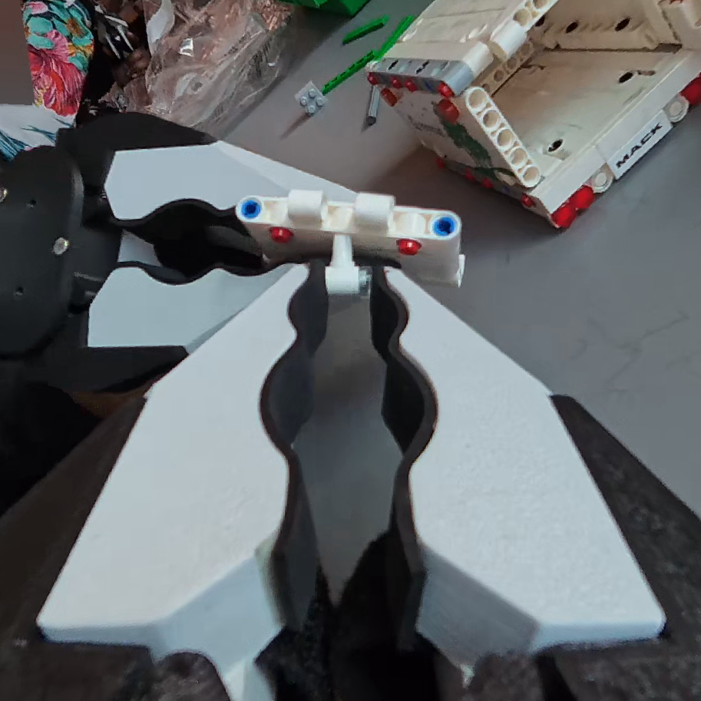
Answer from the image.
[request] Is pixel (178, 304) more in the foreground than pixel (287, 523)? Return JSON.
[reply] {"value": false}
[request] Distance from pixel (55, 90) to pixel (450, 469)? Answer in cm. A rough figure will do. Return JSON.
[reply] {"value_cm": 99}
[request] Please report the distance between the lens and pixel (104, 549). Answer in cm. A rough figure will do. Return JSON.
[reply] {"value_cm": 7}
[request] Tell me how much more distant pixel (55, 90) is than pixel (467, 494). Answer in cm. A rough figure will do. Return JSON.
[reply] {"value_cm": 81}
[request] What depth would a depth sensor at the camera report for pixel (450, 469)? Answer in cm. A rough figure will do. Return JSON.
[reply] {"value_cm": 8}
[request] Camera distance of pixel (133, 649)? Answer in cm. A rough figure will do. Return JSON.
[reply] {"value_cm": 6}
